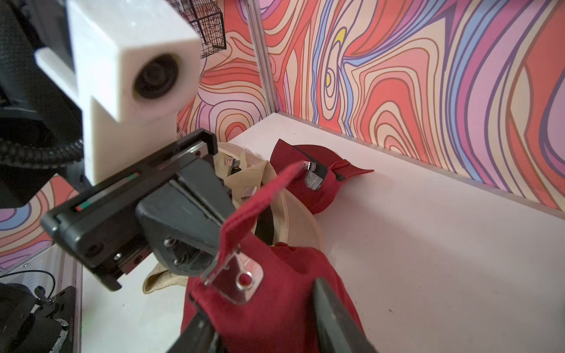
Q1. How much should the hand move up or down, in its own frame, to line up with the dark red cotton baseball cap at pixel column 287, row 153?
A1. 74 mm down

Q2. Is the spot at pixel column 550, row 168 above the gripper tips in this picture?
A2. yes

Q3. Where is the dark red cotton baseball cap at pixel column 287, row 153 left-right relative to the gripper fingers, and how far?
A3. 29 mm right

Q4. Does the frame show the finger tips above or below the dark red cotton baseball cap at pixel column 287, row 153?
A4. below

